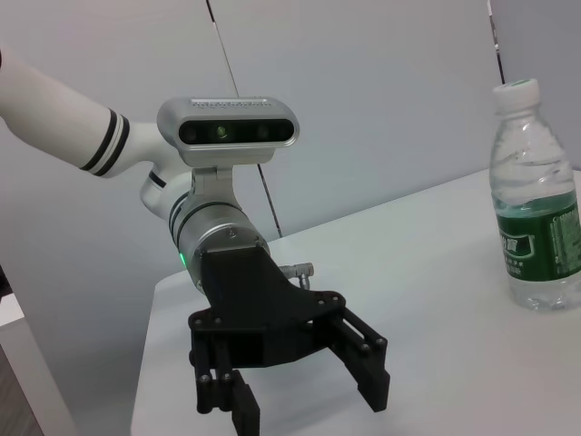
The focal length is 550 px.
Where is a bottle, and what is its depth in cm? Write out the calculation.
Location: (536, 210)
Edge pixels: (517, 82), (551, 310)
Size in pixels = sqrt((551 - 517)^2 + (310 - 82)^2) = 231 px
Real size ≈ 17.8 cm
Depth = focal length * real size / size in pixels = 550 * 17.8 / 231 = 42.4 cm
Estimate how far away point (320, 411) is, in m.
0.399
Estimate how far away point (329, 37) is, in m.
0.797
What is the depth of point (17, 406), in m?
2.264
